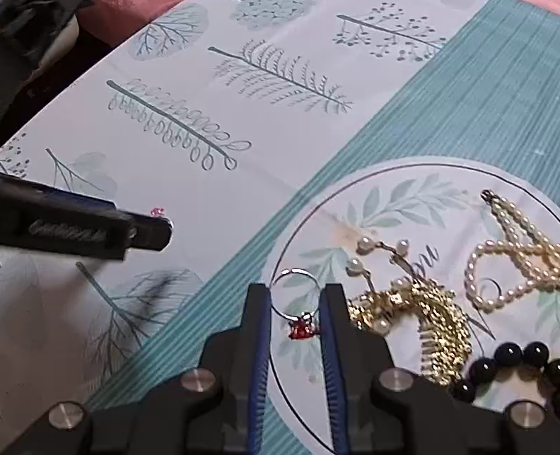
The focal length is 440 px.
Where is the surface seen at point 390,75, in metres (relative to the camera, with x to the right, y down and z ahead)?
(0.087, -0.118, 0.317)

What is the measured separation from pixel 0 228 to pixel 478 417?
146mm

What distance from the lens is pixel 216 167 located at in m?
0.301

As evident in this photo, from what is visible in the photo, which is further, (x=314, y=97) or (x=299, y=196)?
(x=314, y=97)

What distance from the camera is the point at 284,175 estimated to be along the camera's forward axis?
28.5 centimetres

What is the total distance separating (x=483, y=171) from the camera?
25.8 centimetres

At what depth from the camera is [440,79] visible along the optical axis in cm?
30.6

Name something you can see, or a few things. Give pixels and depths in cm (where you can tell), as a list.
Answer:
- red stone (298, 303): 23.9 cm
- gold chain (423, 317)
- table (540, 65): 29.6 cm
- bracelet (519, 369)

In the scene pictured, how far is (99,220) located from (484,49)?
32.6cm

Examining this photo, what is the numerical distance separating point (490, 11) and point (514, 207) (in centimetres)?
22.8

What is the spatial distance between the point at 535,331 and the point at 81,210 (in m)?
0.227

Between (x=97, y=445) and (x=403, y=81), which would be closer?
(x=97, y=445)

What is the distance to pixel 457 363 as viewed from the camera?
200mm

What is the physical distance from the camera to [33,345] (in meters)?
0.252

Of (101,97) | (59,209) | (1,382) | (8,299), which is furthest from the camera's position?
(101,97)

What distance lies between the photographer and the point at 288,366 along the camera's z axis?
0.726ft

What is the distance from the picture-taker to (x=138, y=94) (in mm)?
363

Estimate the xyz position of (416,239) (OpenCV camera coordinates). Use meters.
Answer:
(0.080, 0.008, 0.245)
